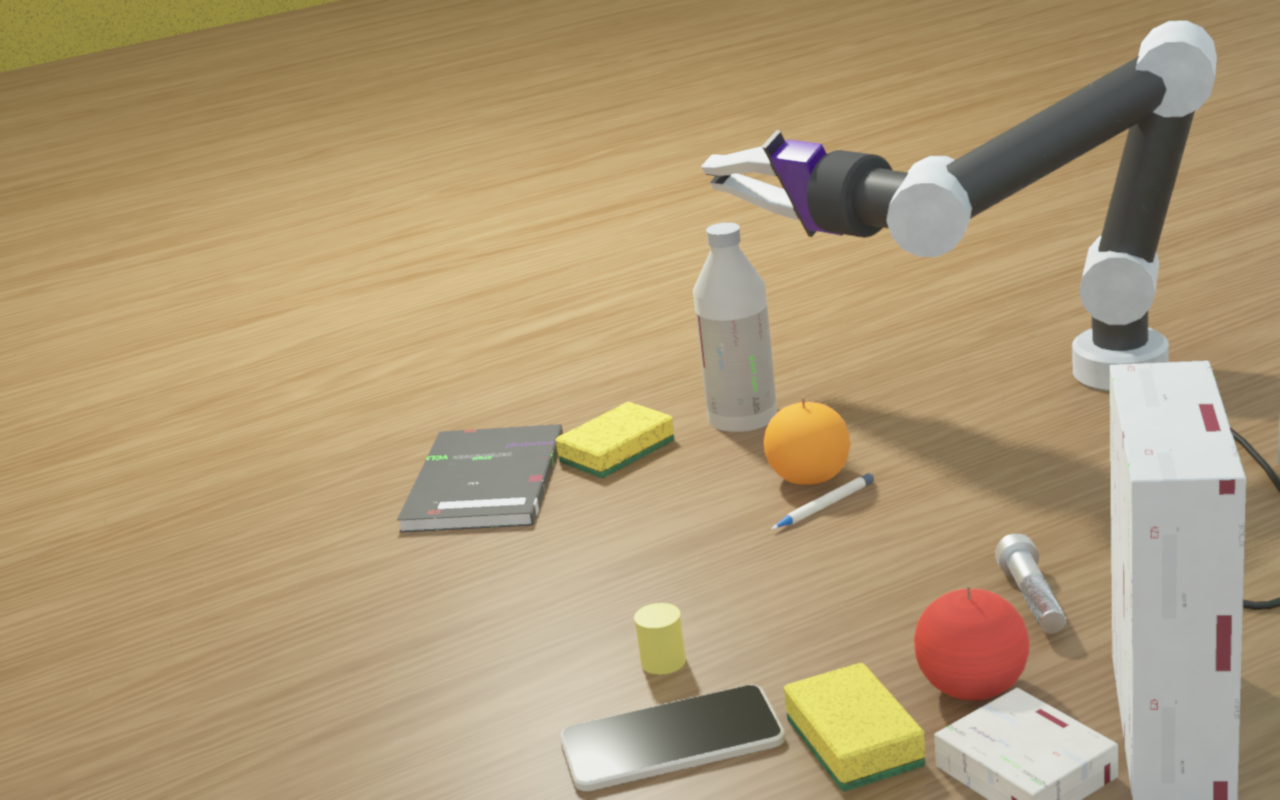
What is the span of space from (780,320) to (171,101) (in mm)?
1690

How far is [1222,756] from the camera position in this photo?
3.460 feet

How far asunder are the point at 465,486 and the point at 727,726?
453 mm

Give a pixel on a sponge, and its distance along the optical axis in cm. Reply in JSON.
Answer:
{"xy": [854, 726], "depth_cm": 113.9}

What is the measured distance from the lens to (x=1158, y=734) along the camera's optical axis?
1.056 meters

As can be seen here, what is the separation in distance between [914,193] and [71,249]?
4.570 ft

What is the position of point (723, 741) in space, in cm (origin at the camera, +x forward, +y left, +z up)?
(117.4, -5.6, -23.0)

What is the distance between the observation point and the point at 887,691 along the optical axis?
1171mm

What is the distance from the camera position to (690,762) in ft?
3.815

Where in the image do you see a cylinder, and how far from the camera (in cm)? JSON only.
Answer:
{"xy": [660, 638], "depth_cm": 125.9}

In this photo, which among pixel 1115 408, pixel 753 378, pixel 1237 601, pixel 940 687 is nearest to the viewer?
pixel 1237 601

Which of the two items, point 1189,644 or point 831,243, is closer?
point 1189,644

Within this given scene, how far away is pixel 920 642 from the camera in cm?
118.4

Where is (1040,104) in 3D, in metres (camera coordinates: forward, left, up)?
(2.476, -0.569, 0.420)

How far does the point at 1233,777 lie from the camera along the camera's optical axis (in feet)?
3.477

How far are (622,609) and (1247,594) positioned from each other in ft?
1.530

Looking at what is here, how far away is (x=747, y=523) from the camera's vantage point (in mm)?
1463

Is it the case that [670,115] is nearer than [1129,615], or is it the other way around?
[1129,615]

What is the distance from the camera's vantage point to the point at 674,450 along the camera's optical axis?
1606 mm
